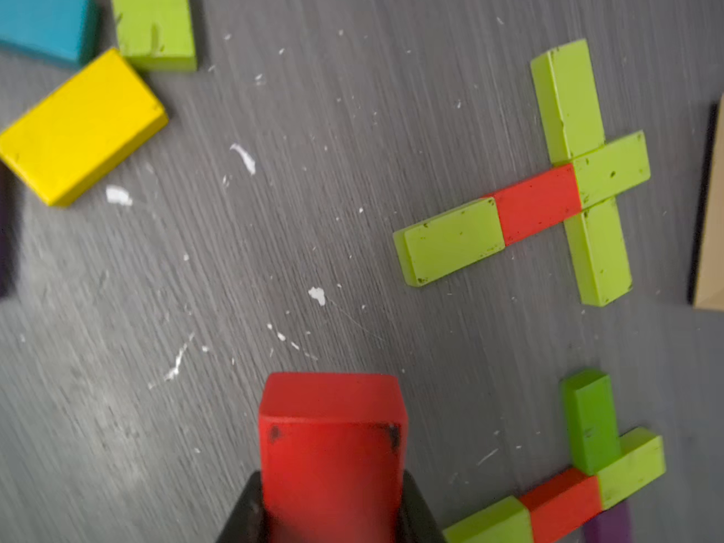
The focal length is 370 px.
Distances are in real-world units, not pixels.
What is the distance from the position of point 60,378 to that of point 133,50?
0.14m

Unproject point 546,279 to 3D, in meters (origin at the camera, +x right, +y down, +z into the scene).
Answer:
(0.117, 0.005, 0.247)

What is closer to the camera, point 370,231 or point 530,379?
point 370,231

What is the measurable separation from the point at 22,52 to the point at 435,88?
0.639 ft

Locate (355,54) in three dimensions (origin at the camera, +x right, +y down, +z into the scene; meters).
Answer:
(-0.004, -0.107, 0.198)

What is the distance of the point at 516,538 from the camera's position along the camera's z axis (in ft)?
0.77

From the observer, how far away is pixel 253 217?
0.18 m

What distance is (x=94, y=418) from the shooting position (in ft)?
0.54

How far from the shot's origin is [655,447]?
27.3cm

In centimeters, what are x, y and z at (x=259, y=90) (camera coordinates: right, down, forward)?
(-5.1, -8.4, 18.3)

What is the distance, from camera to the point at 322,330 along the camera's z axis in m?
0.20

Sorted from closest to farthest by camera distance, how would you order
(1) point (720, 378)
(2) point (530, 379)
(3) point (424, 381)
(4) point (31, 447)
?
(4) point (31, 447) → (3) point (424, 381) → (2) point (530, 379) → (1) point (720, 378)

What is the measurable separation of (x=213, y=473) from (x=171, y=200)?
13.0 centimetres

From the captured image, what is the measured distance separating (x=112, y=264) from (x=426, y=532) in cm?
16.6

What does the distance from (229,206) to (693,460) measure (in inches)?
15.07

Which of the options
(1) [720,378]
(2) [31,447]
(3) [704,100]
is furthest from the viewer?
(1) [720,378]

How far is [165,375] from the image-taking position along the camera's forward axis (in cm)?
17.5

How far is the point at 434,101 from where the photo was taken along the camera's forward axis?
8.47 inches

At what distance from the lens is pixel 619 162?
243mm

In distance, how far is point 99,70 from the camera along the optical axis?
0.15 m

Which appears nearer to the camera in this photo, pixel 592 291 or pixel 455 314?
pixel 455 314

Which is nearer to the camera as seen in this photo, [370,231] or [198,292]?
[198,292]

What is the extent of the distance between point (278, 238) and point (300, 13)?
0.349ft
